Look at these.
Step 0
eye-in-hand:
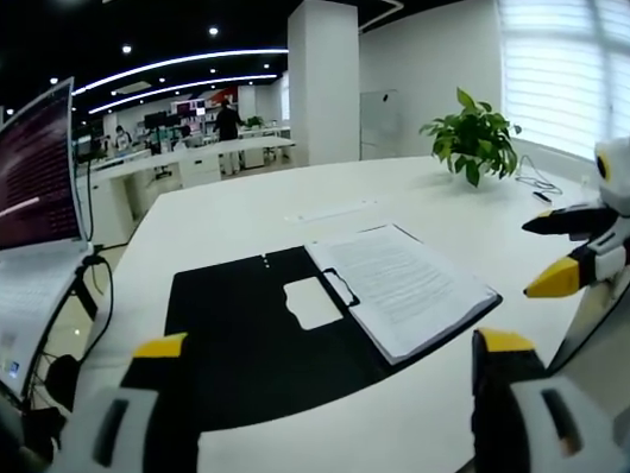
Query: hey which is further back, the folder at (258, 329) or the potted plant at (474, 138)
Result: potted plant
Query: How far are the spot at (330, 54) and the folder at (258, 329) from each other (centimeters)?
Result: 306.2
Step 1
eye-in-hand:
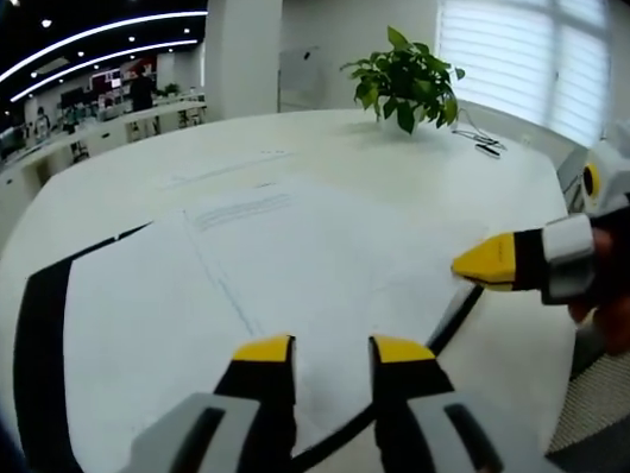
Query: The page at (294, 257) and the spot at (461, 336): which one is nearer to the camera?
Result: spot at (461, 336)
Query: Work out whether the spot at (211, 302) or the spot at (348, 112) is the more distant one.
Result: spot at (348, 112)
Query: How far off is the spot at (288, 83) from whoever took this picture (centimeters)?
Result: 305.9
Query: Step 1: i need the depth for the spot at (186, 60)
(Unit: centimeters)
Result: 482.2
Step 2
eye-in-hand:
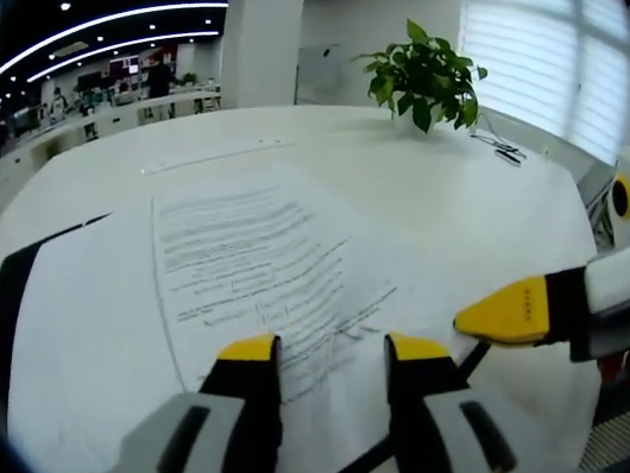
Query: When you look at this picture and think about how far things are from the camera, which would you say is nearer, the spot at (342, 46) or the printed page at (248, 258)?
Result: printed page at (248, 258)
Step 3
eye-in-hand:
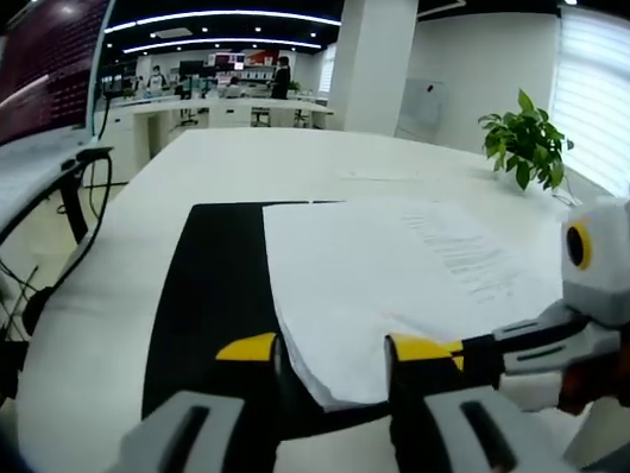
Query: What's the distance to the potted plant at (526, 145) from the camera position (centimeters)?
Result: 57.9
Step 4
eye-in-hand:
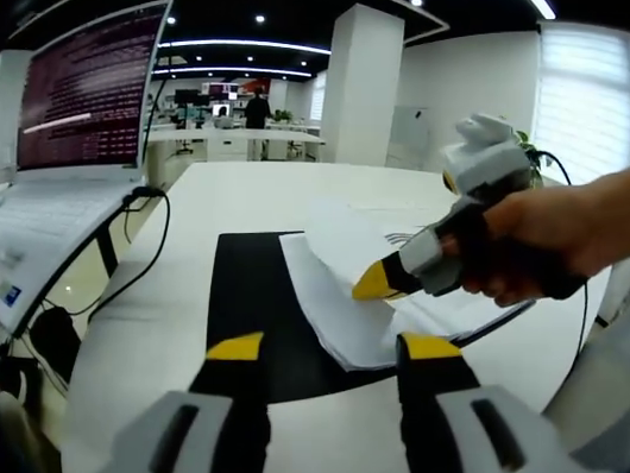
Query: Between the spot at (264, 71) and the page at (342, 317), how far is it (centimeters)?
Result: 716.2
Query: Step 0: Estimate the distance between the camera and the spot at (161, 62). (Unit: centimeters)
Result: 322.5
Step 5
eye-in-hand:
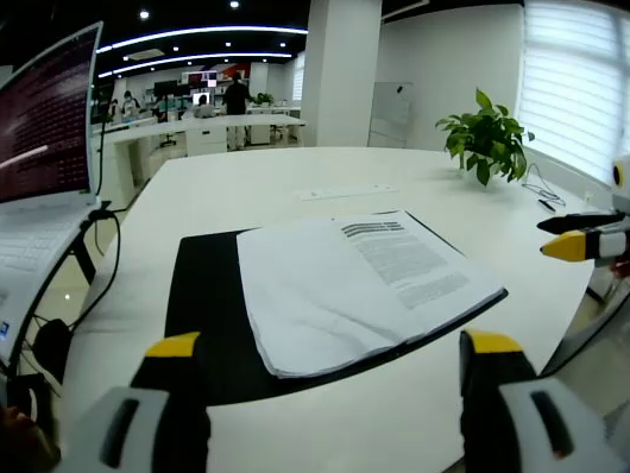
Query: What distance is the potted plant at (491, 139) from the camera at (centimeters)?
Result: 69.4
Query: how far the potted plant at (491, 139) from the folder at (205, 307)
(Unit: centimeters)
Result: 98.0
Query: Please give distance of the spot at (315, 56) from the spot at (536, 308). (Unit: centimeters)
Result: 313.9
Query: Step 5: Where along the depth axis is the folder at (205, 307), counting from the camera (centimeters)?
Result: 29.3
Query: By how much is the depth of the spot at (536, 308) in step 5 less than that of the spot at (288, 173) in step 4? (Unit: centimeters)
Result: 61.9
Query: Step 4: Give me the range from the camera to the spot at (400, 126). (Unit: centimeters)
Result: 333.6
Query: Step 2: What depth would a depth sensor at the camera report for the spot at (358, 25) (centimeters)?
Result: 221.4
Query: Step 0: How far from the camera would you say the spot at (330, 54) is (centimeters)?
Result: 238.0
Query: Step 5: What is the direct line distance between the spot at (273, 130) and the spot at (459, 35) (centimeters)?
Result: 376.3
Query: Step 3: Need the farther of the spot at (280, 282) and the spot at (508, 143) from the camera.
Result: spot at (508, 143)
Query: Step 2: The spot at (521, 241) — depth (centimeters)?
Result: 23.0
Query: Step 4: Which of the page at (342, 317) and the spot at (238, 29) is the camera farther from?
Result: spot at (238, 29)
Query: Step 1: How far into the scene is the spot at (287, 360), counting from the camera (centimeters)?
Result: 8.9
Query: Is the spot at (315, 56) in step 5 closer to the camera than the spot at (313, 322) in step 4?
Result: Nope.
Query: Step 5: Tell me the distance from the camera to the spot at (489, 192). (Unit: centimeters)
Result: 75.5
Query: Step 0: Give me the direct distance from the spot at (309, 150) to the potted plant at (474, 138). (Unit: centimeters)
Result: 228.5
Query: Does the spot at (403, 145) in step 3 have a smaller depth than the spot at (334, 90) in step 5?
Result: Yep.
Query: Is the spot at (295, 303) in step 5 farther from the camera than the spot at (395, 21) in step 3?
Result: Nope.
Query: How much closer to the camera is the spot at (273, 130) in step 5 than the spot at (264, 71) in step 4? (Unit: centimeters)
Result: 97.1
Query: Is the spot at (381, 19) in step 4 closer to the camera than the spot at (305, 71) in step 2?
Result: Yep.
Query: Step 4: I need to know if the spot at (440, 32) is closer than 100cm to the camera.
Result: Nope.
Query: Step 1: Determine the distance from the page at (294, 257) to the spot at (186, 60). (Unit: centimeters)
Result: 745.8
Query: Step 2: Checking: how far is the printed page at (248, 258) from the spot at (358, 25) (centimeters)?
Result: 332.9
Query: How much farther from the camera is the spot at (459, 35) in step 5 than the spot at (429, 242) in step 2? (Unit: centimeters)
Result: 165.8
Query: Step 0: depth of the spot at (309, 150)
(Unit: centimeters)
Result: 281.3
